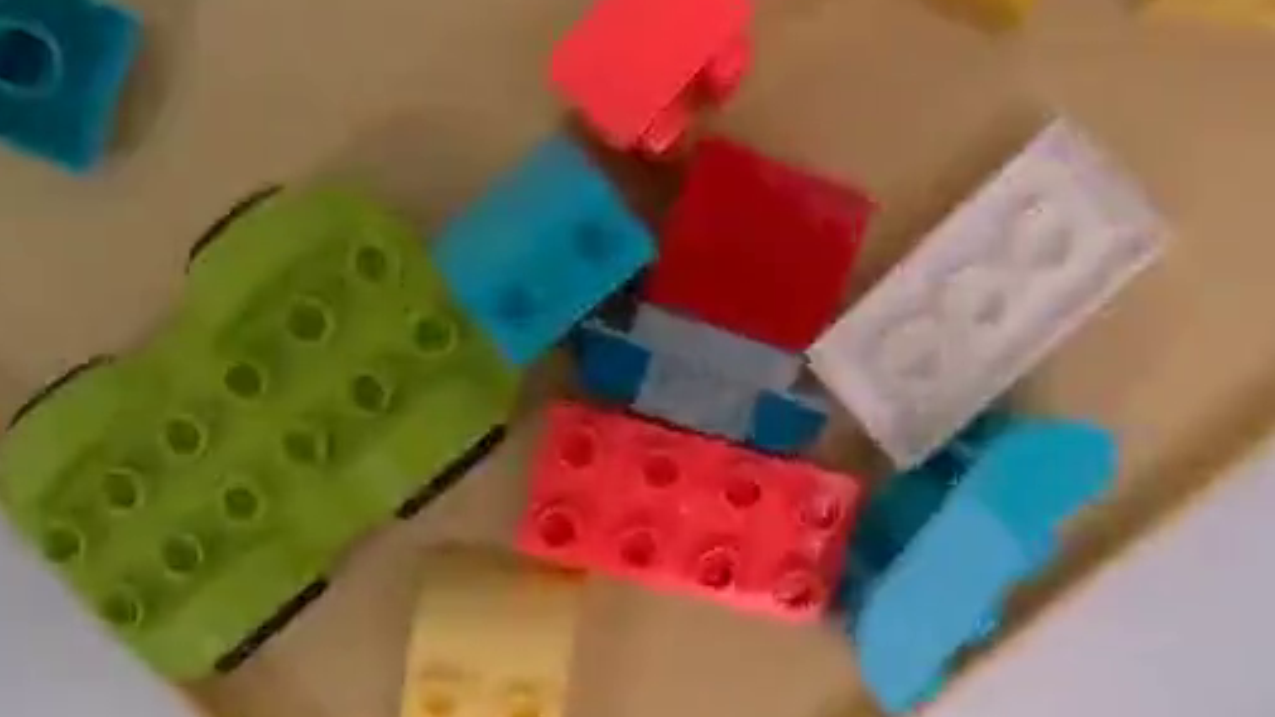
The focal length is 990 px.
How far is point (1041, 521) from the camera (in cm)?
17.4
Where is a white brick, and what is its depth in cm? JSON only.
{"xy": [990, 296], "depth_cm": 18.5}
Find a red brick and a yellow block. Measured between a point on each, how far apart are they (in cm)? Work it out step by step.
Red brick: at (687, 516), depth ≈ 19.5 cm
Yellow block: at (486, 700), depth ≈ 19.5 cm
Difference in the image plane ≈ 5.4 cm
Depth difference = 19.5 - 19.5 = 0.0 cm
Total distance = √(difference in the image plane² + depth difference²) = √(5.4² + 0.0²) = 5.4 cm
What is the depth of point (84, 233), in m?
0.200
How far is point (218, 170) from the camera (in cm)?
19.7
